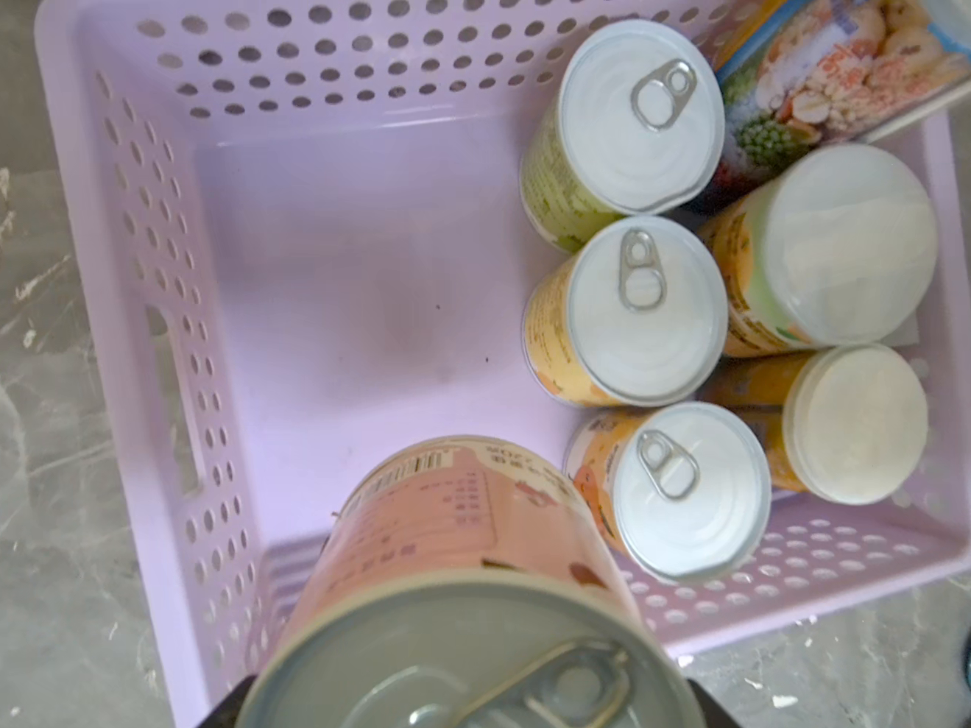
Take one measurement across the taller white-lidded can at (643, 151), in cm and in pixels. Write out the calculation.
Physical span: about 7.6 cm
Opposite edges: (550, 106), (707, 182)
Span in the image = sqrt((707 - 550)^2 + (182 - 106)^2) = 174 px
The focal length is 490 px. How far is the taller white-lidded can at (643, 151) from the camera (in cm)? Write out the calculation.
Depth = focal length * physical span / span in the image = 490 * 7.6 / 174 = 21.4 cm
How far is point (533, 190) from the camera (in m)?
0.25
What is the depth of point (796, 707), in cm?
30.0
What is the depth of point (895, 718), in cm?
31.2
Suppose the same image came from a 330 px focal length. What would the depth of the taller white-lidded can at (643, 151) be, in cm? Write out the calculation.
Depth = focal length * physical span / span in the image = 330 * 7.6 / 174 = 14.4 cm
